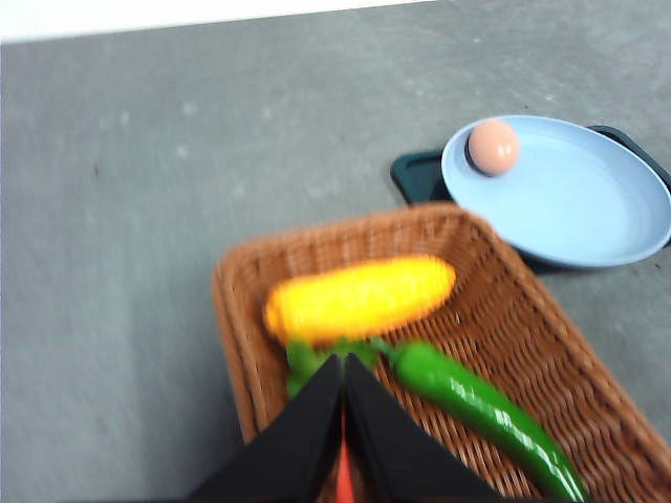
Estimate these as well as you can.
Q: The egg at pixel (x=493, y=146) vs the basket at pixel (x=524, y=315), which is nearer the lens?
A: The basket
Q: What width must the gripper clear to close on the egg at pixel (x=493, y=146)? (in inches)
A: Approx. 1.9 in
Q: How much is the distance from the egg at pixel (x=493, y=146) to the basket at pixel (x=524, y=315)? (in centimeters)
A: Approx. 20.3 cm
